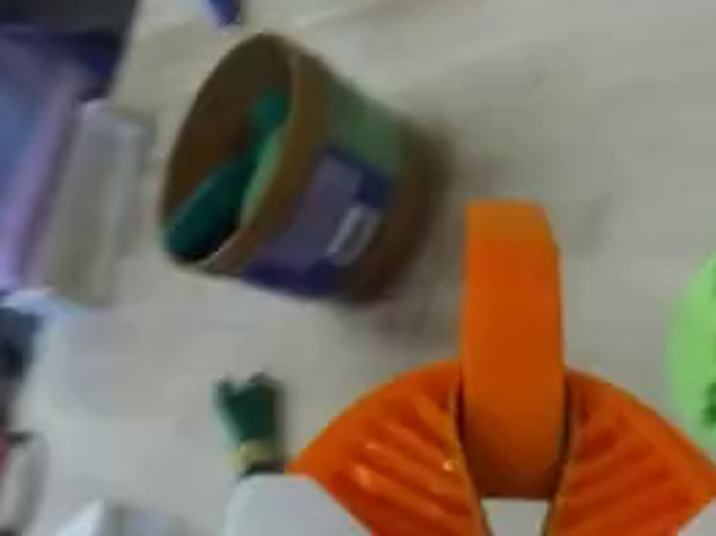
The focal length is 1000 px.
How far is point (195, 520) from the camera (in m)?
0.63
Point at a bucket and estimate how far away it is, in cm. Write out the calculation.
Position in the image: (337, 195)
Endpoints: (274, 287), (326, 66)
Apparent span = sqrt((326 - 274)**2 + (287 - 66)**2) = 227 px
True span ~ 11.5 cm
Depth = focal length * true span / apparent span = 1000 * 11.5 / 227 = 50.7 cm
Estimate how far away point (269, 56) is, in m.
0.53
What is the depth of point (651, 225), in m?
0.42
